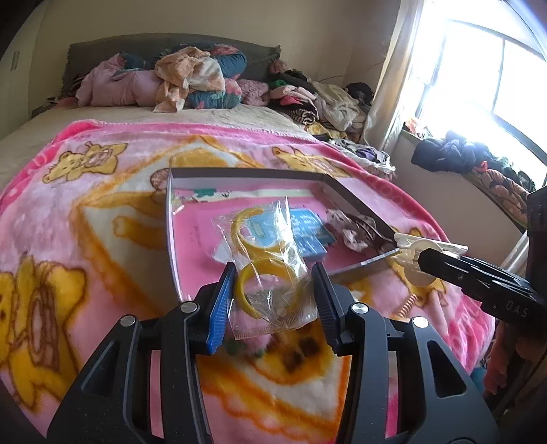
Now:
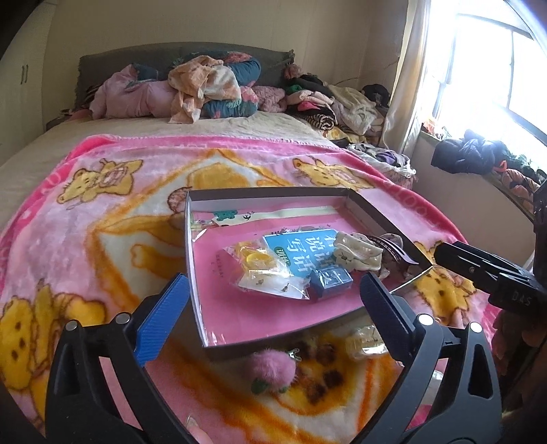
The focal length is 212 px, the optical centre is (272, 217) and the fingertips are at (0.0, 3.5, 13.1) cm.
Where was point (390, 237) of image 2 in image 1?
[364, 219]
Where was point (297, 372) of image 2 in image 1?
[273, 336]
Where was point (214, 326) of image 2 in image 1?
[190, 290]
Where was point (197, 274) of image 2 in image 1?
[175, 242]
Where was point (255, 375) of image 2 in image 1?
[229, 336]
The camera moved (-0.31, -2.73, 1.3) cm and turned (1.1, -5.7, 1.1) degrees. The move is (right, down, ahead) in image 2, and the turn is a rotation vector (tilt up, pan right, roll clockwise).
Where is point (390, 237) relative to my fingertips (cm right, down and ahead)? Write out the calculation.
Match in image 1: (364, 219)
Lens distortion: too large to triangulate
Depth: about 28.8 cm
Right of the camera: about 18.1 cm
Down from the camera: about 3.0 cm
From the fingertips = (right, down, depth) - fingertips = (18.1, 3.0, 28.8) - (0.0, 3.5, 13.1) = (18.1, -0.5, 15.7) cm
Would the fingertips close on that exact spot? no
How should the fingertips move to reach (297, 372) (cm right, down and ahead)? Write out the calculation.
Match in image 1: (273, 336)
Lens distortion: too large to triangulate
Depth: about 14.8 cm
Right of the camera: about 2.2 cm
Down from the camera: about 13.6 cm
From the fingertips = (right, down, depth) - fingertips = (2.2, 13.6, 14.8) - (0.0, 3.5, 13.1) = (2.2, 10.1, 1.7) cm
Would the fingertips close on that exact spot? no
